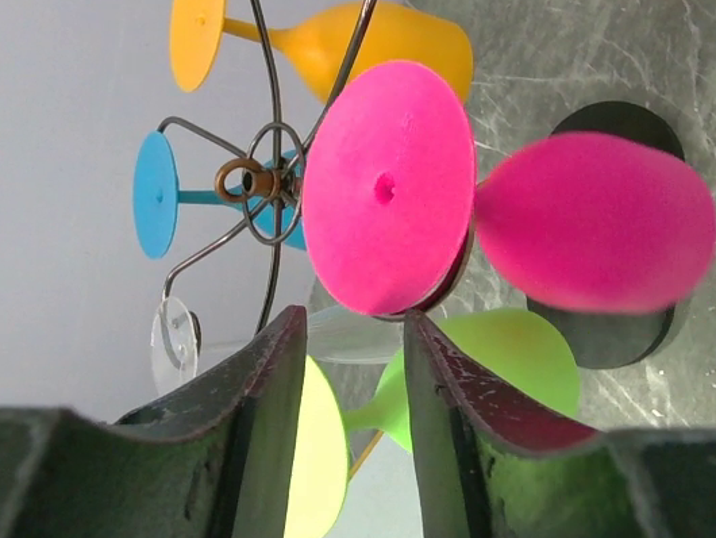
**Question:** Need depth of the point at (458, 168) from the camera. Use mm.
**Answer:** Approximately 135mm.

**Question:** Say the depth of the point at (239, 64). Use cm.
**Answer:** I'd say 56.2cm.

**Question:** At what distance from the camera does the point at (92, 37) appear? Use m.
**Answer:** About 0.473m from the camera.

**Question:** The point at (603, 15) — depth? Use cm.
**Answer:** That's 44.5cm.

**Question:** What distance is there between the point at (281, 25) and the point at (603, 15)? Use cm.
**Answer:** Close to 32.3cm.

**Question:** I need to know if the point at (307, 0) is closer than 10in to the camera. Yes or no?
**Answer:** no

